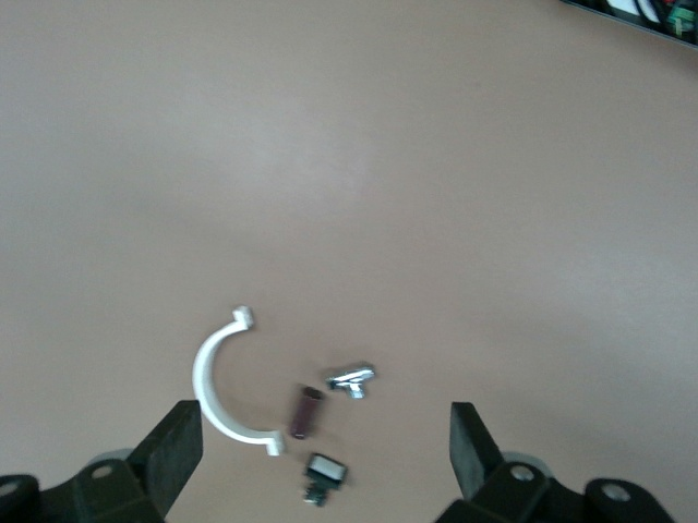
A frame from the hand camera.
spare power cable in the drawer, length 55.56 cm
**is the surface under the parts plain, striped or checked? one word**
plain

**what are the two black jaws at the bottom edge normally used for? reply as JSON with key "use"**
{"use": "gripping and holding objects"}

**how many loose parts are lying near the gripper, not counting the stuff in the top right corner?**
four parts

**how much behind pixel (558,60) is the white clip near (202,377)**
The white clip near (202,377) is 0.086 m farther back.

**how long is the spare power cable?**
55.56 cm

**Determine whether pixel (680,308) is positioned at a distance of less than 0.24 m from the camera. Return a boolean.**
False

